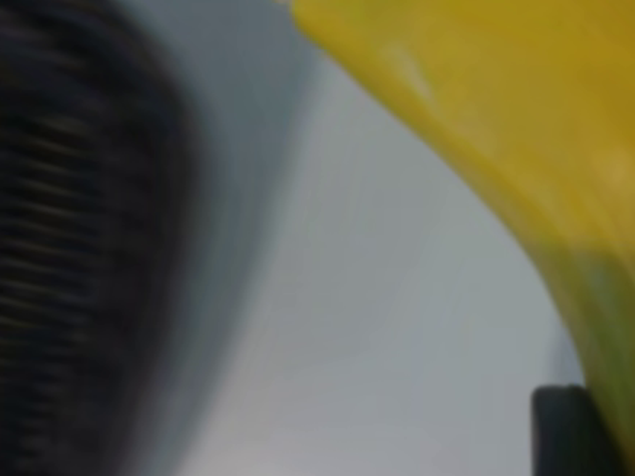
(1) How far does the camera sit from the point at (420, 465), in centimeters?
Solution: Looks like 25.0 cm.
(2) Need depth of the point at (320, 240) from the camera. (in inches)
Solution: Maybe 9.7 in.
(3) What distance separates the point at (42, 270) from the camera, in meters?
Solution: Around 0.250 m.
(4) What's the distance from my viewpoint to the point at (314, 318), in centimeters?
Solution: About 24.8 cm from the camera.
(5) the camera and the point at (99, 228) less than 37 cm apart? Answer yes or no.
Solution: Yes.
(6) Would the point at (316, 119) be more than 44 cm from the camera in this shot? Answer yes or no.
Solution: No.
